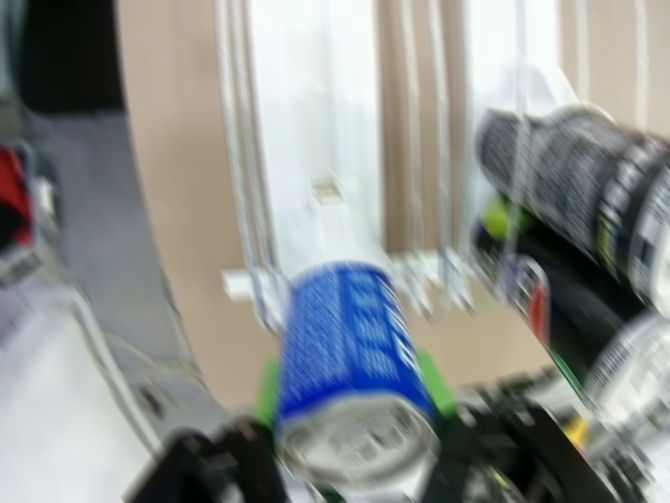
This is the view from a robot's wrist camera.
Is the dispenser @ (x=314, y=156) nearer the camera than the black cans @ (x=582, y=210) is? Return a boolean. false
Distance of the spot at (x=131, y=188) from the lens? about 1.081 metres
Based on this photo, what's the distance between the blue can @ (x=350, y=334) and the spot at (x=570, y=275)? about 0.099 metres
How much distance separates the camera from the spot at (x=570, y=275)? about 0.141 metres
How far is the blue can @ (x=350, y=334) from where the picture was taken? about 0.119 metres
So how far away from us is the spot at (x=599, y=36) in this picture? about 0.179 metres
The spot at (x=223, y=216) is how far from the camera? about 0.223 metres
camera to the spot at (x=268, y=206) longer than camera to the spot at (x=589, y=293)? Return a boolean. true
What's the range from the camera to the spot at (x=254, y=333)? about 0.266 metres
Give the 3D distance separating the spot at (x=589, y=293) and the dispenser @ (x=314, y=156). about 0.153 metres
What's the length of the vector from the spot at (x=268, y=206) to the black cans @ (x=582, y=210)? about 0.166 metres
